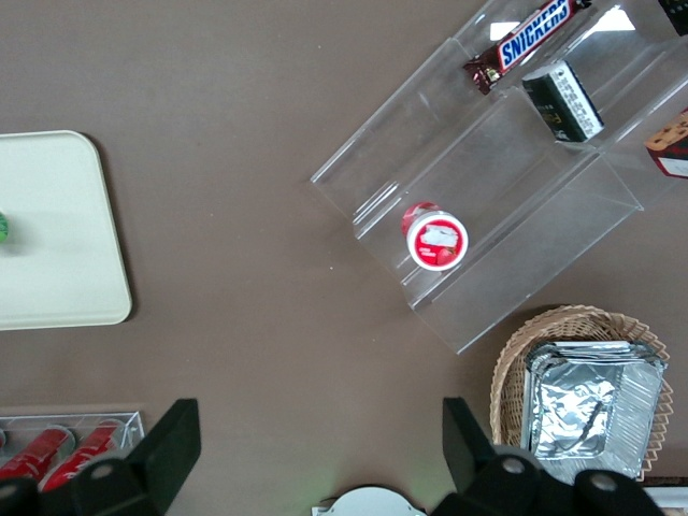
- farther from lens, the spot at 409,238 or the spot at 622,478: The spot at 409,238.
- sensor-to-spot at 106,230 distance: 0.558 m.
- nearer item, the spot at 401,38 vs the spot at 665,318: The spot at 401,38.
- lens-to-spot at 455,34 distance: 0.488 m.
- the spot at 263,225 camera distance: 0.556 m.
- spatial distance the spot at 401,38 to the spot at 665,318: 0.531 m.
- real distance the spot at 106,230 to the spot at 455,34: 0.513 m.
